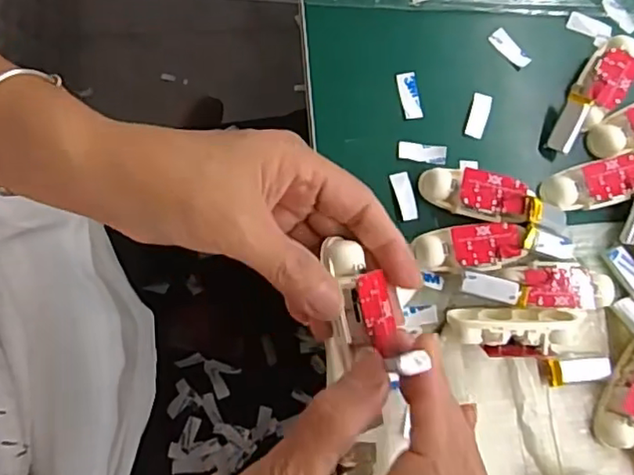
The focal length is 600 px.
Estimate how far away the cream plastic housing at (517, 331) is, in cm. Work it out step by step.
Endpoints: (444, 320), (577, 327)
True size: about 6.9 cm
Size in the image = sqrt((577 - 444)^2 + (327 - 320)^2) = 133 px
Distance from the camera = focal length * true size / size in the image = 600 * 6.9 / 133 = 31.1 cm
